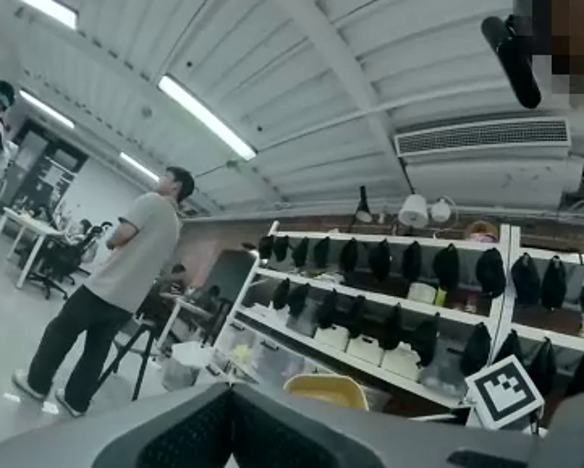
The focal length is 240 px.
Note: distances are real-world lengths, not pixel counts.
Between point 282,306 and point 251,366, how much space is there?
0.546m

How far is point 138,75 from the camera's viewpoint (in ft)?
7.665

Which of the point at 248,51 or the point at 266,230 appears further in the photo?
the point at 266,230

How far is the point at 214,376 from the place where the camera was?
1791 millimetres

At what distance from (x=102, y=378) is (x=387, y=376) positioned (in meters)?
1.741

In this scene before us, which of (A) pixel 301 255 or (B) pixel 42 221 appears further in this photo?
(B) pixel 42 221

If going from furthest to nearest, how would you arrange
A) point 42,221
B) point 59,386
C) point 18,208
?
point 42,221
point 18,208
point 59,386

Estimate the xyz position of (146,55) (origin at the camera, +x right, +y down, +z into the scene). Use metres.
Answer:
(-1.449, -2.031, 2.094)

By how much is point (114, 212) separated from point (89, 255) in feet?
4.902

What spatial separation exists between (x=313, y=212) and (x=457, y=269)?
2227 mm

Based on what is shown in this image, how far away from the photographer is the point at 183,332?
356.3 cm

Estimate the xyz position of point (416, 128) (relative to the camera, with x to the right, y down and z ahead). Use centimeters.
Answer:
(112.2, -93.0, 210.9)

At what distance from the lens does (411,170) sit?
2103 millimetres

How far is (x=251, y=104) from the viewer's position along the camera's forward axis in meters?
2.511

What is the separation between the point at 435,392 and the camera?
104.5 centimetres

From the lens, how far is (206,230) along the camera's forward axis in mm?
5184

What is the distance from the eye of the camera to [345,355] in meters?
1.464

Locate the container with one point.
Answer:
(327, 394)
